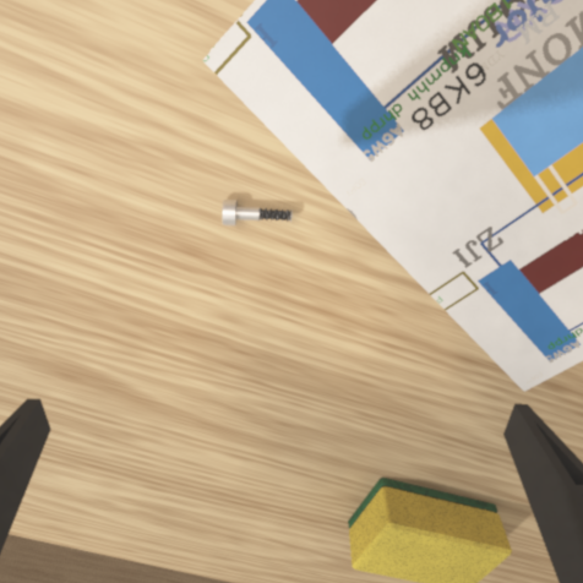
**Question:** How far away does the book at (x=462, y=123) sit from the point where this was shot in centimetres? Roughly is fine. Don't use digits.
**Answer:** nineteen centimetres

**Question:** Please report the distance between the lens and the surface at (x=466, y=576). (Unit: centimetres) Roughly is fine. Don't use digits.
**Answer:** thirty-four centimetres

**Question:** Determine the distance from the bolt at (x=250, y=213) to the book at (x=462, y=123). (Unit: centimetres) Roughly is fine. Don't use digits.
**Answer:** nine centimetres

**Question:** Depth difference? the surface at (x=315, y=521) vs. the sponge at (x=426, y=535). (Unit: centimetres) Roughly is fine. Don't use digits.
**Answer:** five centimetres

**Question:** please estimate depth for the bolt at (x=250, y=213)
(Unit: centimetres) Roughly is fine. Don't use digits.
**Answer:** twenty-two centimetres

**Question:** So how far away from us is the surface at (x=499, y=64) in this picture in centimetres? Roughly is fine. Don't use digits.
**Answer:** seventeen centimetres

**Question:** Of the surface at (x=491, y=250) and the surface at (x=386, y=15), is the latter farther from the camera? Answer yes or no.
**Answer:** no

